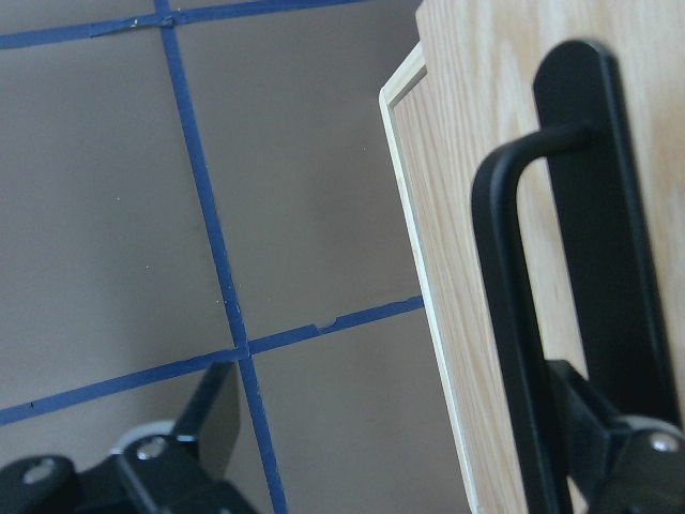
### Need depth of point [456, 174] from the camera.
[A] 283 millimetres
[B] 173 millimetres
[A]

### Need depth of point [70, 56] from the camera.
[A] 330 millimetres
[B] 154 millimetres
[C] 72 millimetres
[A]

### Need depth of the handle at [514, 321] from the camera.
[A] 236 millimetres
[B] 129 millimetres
[B]

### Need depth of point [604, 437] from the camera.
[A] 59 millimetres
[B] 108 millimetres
[B]

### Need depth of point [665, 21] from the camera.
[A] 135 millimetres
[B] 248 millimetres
[A]

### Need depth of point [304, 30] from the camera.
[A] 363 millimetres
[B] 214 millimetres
[A]

